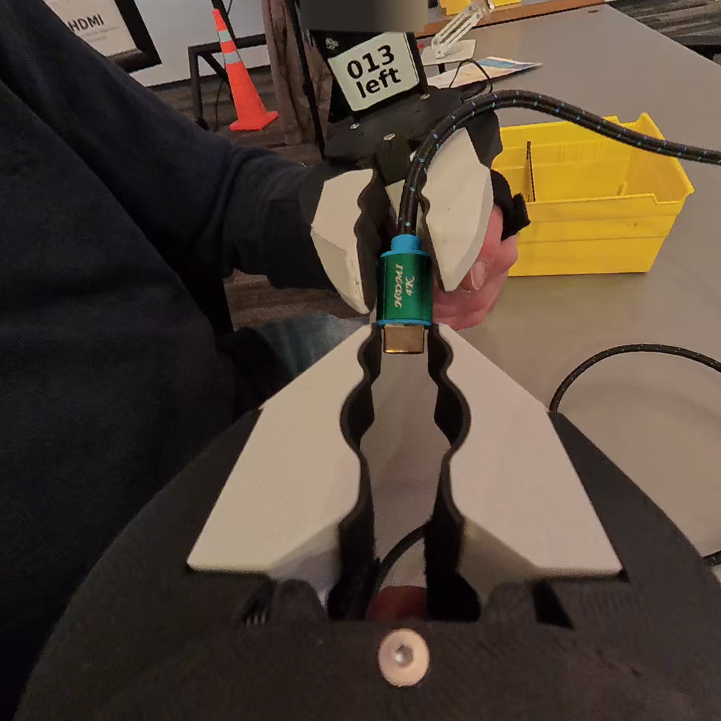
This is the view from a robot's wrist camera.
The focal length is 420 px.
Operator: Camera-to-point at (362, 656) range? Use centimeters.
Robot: 4.9
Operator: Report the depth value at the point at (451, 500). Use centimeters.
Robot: 7.2
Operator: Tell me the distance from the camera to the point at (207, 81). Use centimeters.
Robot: 445.0
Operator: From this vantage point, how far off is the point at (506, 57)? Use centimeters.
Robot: 117.2
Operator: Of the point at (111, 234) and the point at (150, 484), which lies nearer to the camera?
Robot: point at (150, 484)
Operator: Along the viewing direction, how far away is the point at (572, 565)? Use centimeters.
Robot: 6.0
